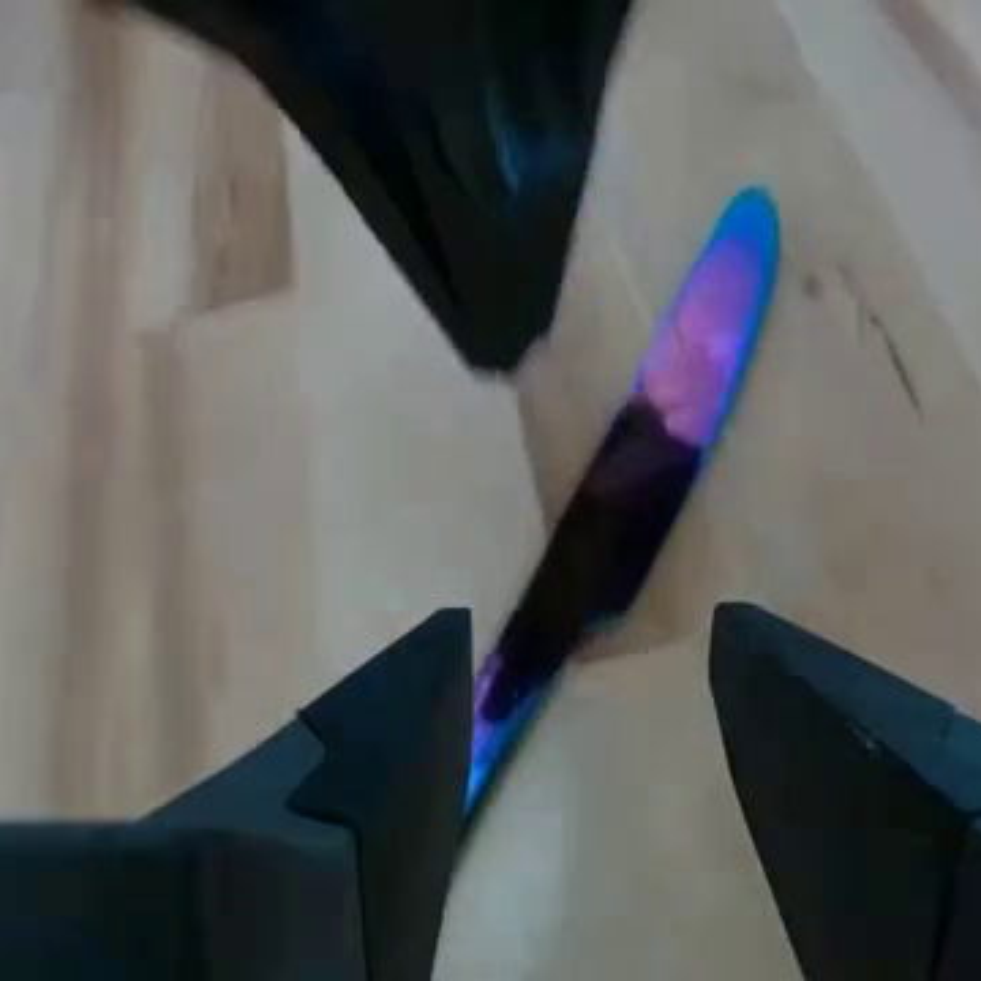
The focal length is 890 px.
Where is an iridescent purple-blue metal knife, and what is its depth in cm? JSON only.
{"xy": [668, 410], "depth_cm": 17.6}
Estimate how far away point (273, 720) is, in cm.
16.8
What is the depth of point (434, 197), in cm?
12.4
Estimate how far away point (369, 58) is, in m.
0.11
